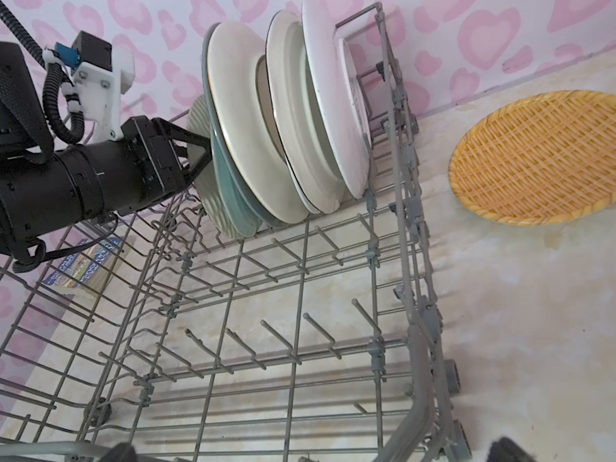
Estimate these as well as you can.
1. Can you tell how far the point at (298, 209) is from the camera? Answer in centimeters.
40.5 cm, roughly.
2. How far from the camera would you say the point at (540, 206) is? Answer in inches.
Somewhere near 13.8 in.
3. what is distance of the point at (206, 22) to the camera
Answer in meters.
I'd estimate 0.538 m.
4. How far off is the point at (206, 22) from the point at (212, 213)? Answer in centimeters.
Straight line: 28.7 cm.
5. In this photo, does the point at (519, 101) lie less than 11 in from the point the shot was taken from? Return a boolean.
false
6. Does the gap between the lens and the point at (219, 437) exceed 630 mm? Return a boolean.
false
